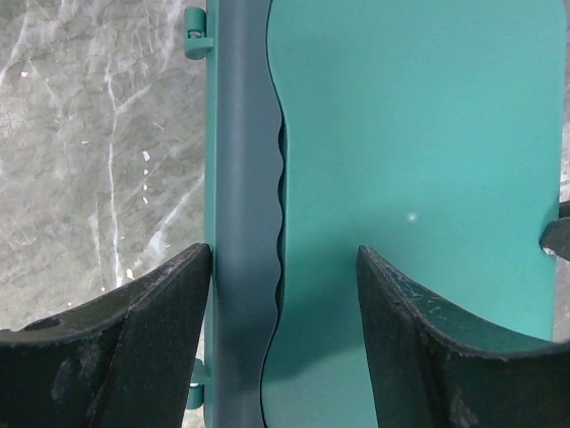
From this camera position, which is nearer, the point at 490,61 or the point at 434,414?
the point at 434,414

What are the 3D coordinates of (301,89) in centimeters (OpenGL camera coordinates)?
(0.6, 4.4, -14.0)

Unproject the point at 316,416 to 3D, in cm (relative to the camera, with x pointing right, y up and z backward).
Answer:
(1.2, -7.6, -14.9)

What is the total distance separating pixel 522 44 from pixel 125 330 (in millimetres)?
178

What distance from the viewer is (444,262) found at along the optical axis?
0.16 meters

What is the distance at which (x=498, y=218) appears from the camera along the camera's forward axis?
0.529 feet

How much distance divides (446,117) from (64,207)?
0.24m

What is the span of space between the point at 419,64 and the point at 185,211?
19.1cm

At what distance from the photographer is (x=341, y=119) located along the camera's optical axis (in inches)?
5.66

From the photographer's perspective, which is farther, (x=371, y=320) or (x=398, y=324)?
(x=371, y=320)

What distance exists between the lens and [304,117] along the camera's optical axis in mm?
140

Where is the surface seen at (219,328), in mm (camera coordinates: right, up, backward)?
(-23, -40, -141)

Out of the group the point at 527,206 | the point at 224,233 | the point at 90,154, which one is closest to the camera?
the point at 224,233

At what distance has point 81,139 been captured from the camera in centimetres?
26.8

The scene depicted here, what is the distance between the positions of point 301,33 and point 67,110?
0.20 metres

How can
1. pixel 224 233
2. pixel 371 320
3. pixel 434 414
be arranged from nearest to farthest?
pixel 434 414
pixel 371 320
pixel 224 233

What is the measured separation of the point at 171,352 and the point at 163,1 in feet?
0.83

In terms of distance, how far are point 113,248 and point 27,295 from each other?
0.06 metres

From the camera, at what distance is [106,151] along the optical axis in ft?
0.89

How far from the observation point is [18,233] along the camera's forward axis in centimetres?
26.4

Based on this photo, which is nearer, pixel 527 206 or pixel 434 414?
pixel 434 414

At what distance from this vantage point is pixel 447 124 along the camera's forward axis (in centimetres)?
15.3

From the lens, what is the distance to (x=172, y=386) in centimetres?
10.7
